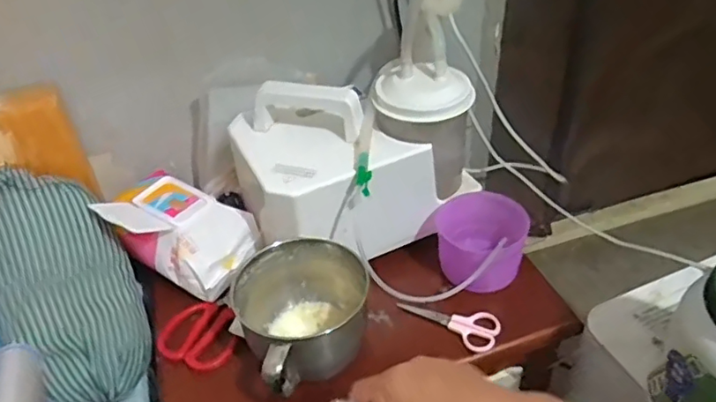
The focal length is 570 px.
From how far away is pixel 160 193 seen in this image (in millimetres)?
731

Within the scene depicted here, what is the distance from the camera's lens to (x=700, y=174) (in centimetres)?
128.4

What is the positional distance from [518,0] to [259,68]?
20.92 inches

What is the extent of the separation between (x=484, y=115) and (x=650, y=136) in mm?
611

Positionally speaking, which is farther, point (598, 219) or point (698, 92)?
point (598, 219)

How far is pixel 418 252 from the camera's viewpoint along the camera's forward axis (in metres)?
0.750

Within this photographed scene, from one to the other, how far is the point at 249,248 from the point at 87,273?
7.33 inches

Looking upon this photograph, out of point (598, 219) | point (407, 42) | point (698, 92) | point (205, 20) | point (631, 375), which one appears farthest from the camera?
point (598, 219)

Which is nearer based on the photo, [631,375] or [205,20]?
[631,375]

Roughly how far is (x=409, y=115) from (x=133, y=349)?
413 millimetres

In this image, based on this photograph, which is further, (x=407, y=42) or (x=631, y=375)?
(x=407, y=42)

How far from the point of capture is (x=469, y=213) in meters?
0.696

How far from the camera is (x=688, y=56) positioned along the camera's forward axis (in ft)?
3.552

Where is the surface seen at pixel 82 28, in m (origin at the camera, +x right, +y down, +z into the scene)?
(-0.363, -0.227, 0.756)

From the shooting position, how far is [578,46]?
4.156 ft

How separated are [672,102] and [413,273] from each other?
0.809 metres

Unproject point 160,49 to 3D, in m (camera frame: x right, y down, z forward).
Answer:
(-0.272, -0.208, 0.790)

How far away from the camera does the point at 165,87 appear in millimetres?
798

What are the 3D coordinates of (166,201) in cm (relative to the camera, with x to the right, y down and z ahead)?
(-23.8, 0.1, 71.2)

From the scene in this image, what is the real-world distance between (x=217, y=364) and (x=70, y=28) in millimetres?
476

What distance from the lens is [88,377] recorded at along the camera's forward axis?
62.9 cm

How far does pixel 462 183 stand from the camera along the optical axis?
742 millimetres

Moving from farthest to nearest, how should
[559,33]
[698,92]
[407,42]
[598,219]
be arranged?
[598,219], [698,92], [559,33], [407,42]
